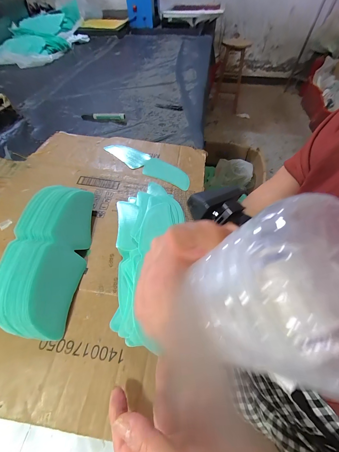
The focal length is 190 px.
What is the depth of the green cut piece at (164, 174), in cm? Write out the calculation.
Edges: (144, 164), (190, 182)
True size ≈ 11.2 cm
Size in the image = √((190 - 144)² + (182 - 164)²) = 49 px
Distance from the camera = focal length × true size / size in the image = 190 × 11.2 / 49 = 43.4 cm
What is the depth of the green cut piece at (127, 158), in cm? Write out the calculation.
Edges: (104, 147), (145, 163)
True size ≈ 11.0 cm
Size in the image = √((145 - 104)² + (163 - 147)²) = 44 px
Distance from the camera = focal length × true size / size in the image = 190 × 11.0 / 44 = 47.5 cm
